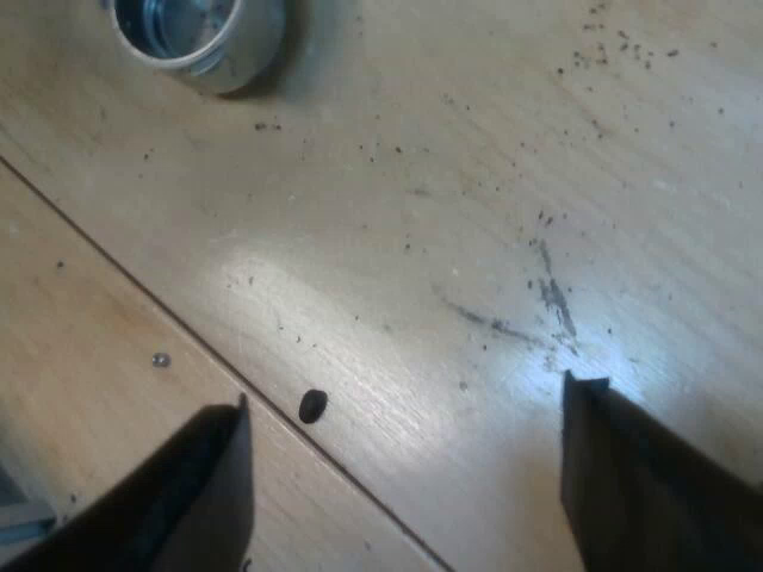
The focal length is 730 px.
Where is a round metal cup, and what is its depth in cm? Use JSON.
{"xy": [197, 36], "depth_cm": 28.7}
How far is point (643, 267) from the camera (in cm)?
22.1
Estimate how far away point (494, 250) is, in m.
0.24
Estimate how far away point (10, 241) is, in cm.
32.5
